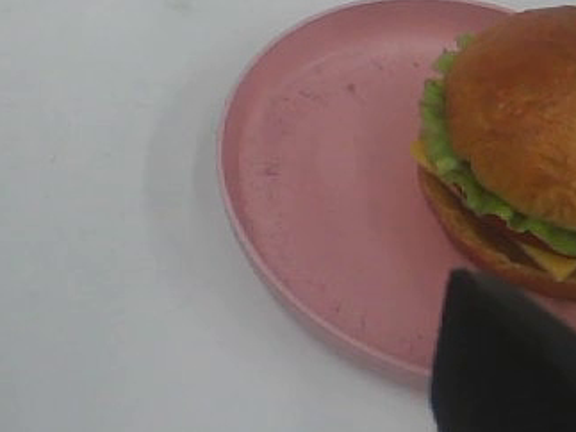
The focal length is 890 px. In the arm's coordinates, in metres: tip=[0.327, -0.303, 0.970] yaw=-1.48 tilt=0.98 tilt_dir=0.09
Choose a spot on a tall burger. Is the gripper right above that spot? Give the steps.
Tall burger: at (567, 149)
Going straight down, the gripper lands: below the image
Gap right in the image ≈ 0.141 m
Gap up in the image ≈ 0.126 m
Image right, in the arm's axes = (cos(yaw), sin(yaw)) = (cos(-1.48), sin(-1.48)) = (0.091, -0.996)
Image up, in the arm's axes = (-sin(yaw), cos(yaw)) = (0.996, 0.091)
Move = gap right · image right + gap up · image up = 0.141 · (0.091, -0.996) + 0.126 · (0.996, 0.091) = (0.138, -0.129) m
Target = tip + move = (0.327, -0.303) + (0.138, -0.129) = (0.465, -0.432) m
Distance to move = √(0.138² + (-0.129)²) = 0.189 m
Lined up (within 0.02 m)? 0.189 ≥ 0.02, so no
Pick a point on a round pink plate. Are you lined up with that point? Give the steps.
Round pink plate: at (325, 197)
Going straight down, the gripper lands: below the image
Gap right in the image ≈ 0.070 m
Gap up in the image ≈ 0.154 m
Image right, in the arm's axes = (cos(yaw), sin(yaw)) = (cos(-1.48), sin(-1.48)) = (0.091, -0.996)
Image up, in the arm's axes = (-sin(yaw), cos(yaw)) = (0.996, 0.091)
Move = gap right · image right + gap up · image up = 0.070 · (0.091, -0.996) + 0.154 · (0.996, 0.091) = (0.160, -0.056) m
Target = tip + move = (0.327, -0.303) + (0.160, -0.056) = (0.487, -0.359) m
Distance to move = √(0.160² + (-0.056)²) = 0.170 m
Lined up (within 0.02 m)? 0.170 ≥ 0.02, so no
